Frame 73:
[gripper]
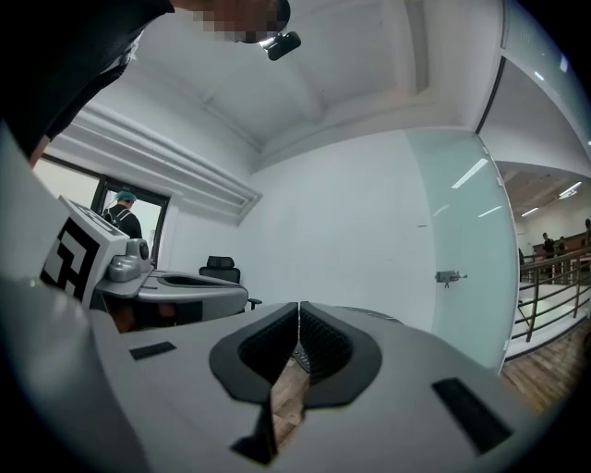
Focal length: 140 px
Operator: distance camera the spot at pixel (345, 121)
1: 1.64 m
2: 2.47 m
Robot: 1
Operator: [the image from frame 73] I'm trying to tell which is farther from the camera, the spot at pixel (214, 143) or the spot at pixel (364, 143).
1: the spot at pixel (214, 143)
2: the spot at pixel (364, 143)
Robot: 1
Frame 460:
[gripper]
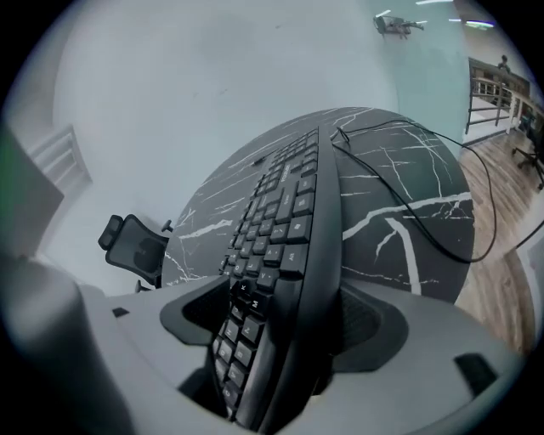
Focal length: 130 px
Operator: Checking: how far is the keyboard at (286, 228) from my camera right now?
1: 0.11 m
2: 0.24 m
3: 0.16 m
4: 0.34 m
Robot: 1
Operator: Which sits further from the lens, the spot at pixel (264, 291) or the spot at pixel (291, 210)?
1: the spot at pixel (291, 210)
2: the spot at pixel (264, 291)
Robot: 1
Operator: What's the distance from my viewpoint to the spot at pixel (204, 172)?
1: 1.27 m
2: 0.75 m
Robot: 2
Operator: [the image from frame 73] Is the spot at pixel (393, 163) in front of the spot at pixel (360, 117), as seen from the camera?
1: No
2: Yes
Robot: 2
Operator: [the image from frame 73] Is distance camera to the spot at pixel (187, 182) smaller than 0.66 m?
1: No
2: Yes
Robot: 1
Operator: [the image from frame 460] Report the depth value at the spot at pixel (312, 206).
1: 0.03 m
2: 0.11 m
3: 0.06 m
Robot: 2
